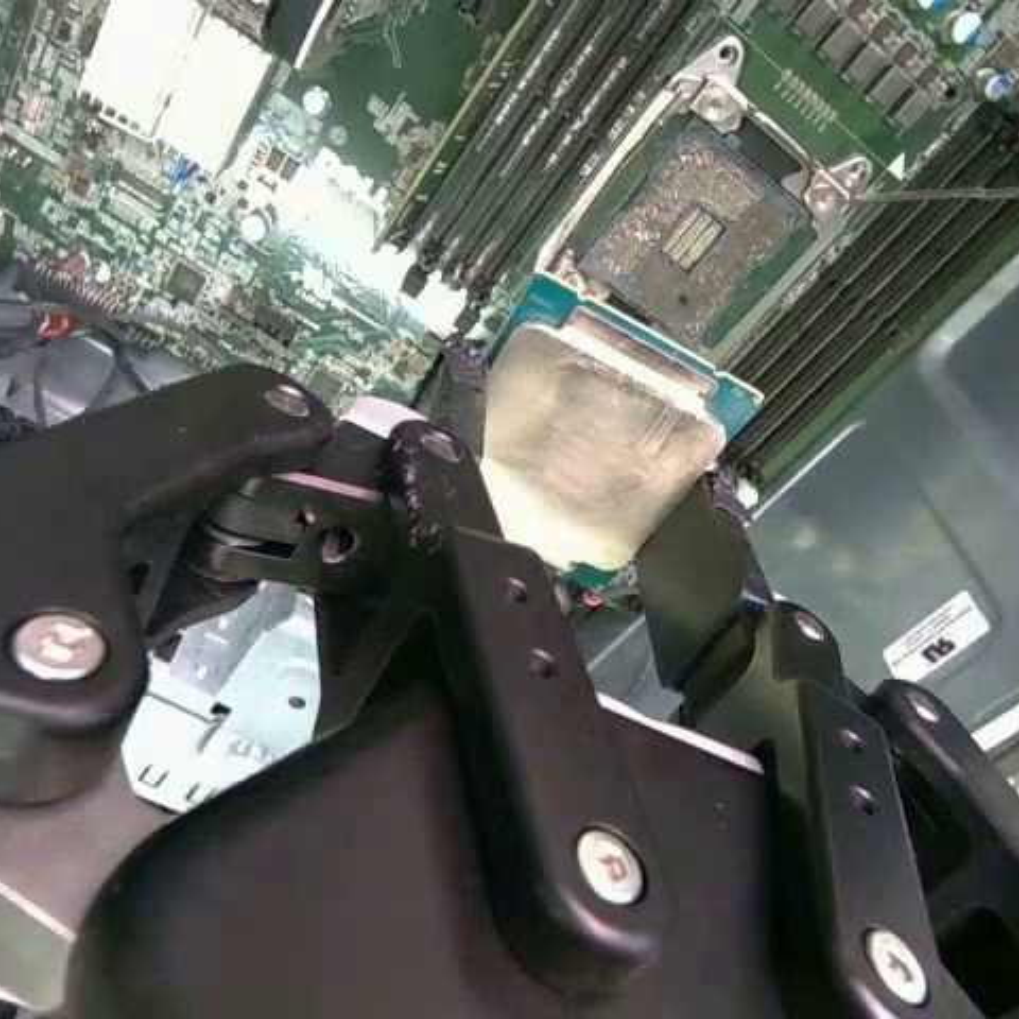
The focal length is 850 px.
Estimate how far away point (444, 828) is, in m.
0.066
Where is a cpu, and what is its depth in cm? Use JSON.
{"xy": [589, 436], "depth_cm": 14.4}
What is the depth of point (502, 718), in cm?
7.0
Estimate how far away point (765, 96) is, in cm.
25.2
